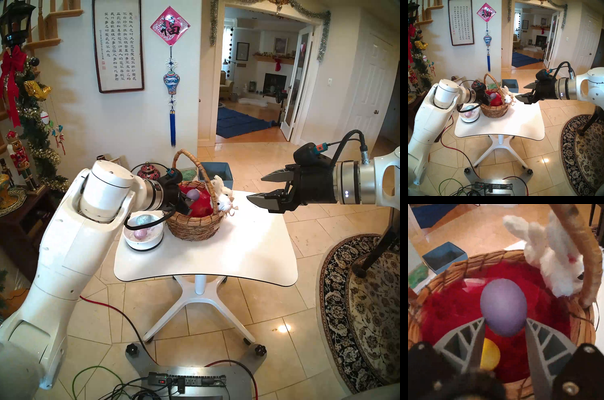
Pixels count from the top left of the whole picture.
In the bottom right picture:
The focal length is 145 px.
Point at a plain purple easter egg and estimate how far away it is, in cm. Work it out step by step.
Location: (503, 307)
Edges: (503, 278), (503, 336)
Size in pixels = 336 - 278 = 58 px
Actual size: about 5.1 cm
Distance = focal length * actual size / size in pixels = 145 * 5.1 / 58 = 12.8 cm
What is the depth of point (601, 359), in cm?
6.1
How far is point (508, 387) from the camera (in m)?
0.11
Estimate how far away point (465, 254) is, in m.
1.33
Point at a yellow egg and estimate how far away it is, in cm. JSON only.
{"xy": [489, 357], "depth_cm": 13.0}
